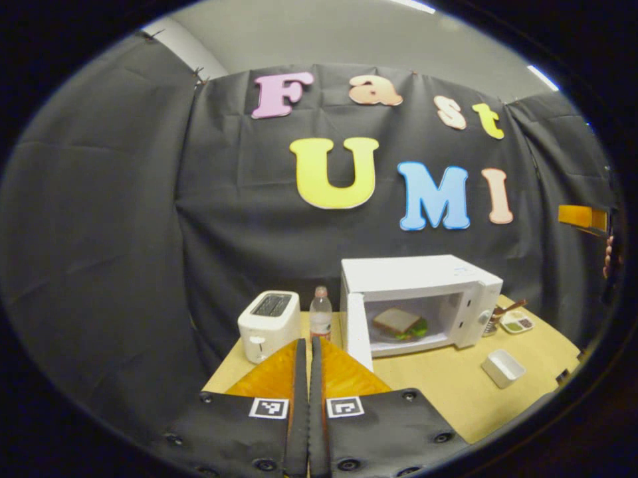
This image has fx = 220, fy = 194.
Looking through the camera, the white toaster located at (x=269, y=325) is about 449 millimeters away.
Depth-wise, the sandwich located at (x=400, y=322) exceeds the white microwave located at (x=422, y=276) by 95 millimeters.
Judging by eye, the spot at (x=383, y=340) is 548 millimeters from the camera.
The segment joining the white microwave located at (x=422, y=276) and the white toaster located at (x=269, y=325) has a length of 402 millimeters.
Relative to the camera, the spot at (x=294, y=259) sits at a depth of 788 millimeters.
In terms of distance to the camera, between the spot at (x=260, y=104) and the spot at (x=480, y=289) the larger belongs to the spot at (x=260, y=104).
The depth of the spot at (x=122, y=245) is 470 millimeters.
As the crow flies, the spot at (x=294, y=259) to the sandwich located at (x=400, y=322) is 457 millimeters.
